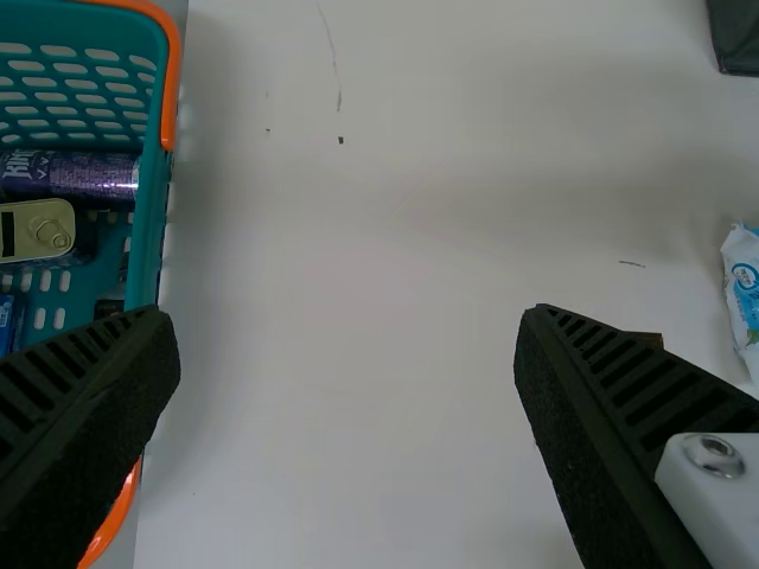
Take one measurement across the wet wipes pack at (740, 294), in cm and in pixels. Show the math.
Actual size ~ 10.9 cm
Opposite edges: (740, 224), (740, 356)
Size in pixels = 356 - 224 = 132 px
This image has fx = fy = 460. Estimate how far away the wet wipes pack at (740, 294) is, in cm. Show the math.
Distance from the camera = focal length * actual size / size in pixels = 460 * 10.9 / 132 = 38.0 cm
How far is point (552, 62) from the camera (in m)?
0.42
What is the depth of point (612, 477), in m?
0.07
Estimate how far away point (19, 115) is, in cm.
43.2
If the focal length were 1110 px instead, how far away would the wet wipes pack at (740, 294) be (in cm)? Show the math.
Distance from the camera = focal length * actual size / size in pixels = 1110 * 10.9 / 132 = 91.7 cm
